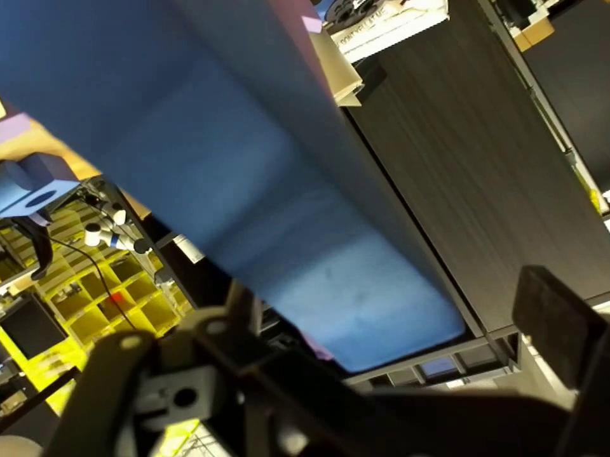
Prompt: Along the viewing direction, how far away is the blue block @ (x=253, y=185)?
Response: 9.1 cm

Prompt: Along the viewing direction, how far away is point (x=144, y=183)?
Response: 9.2 cm

Prompt: Along the viewing direction, how far away is point (x=410, y=325)?
Response: 11.2 cm

Prompt: Along the viewing direction, how far away is point (x=562, y=420)?
Response: 8.3 cm

Prompt: Along the viewing direction, how far away is point (x=29, y=135)?
Response: 46.5 cm

Prompt: Along the viewing direction, how far away is point (x=117, y=280)?
Response: 362.8 cm

Prompt: Work out how far point (x=562, y=420) is from the blue block @ (x=253, y=185).
Response: 7.1 cm

Prompt: Of point (x=131, y=431) and point (x=555, y=285), which is a longer way from the camera?
Response: Point (x=555, y=285)

